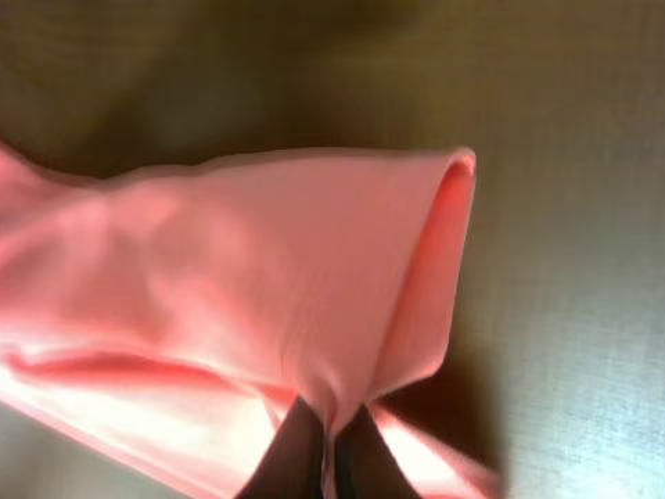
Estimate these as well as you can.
Say the depth of the spot at pixel column 212, row 424. Answer in m.
Roughly 0.27 m.

Is the spot at pixel column 621, row 208 further back in the scene than the spot at pixel column 54, row 226?
nope

Which sits closer to the camera, the spot at pixel column 175, row 419 or the spot at pixel column 256, row 261, in this frame?
The spot at pixel column 256, row 261 is in front.

What depth does the camera see the spot at pixel column 32, row 74 at? Answer in m.
Close to 0.24 m.

Give the depth of the spot at pixel column 158, row 143 relative to the camera. Answer in m.
I'd say 0.23 m.

Roughly how far is the spot at pixel column 256, row 261 from the spot at pixel column 32, row 74 in the actual scene? Answer in m.
Looks like 0.17 m.

Measure the spot at pixel column 212, row 424 to the spot at pixel column 158, row 143, straight line. Answer in m.
They're about 0.17 m apart.

